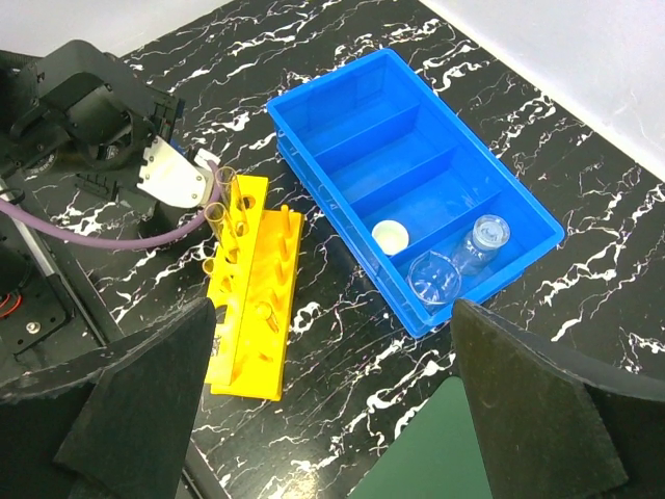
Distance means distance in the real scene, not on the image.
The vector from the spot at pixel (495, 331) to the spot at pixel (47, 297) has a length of 21.6 inches.
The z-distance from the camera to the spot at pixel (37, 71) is 11.8 inches.
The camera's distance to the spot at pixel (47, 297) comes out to 19.3 inches.
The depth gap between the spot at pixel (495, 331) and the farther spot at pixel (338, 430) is 13.2 inches.
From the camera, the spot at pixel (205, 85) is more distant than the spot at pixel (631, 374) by 22.0 inches.
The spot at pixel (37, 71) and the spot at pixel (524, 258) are 18.5 inches apart.
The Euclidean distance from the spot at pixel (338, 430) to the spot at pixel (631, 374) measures 16.0 inches.
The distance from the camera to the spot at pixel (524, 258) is 17.3 inches.
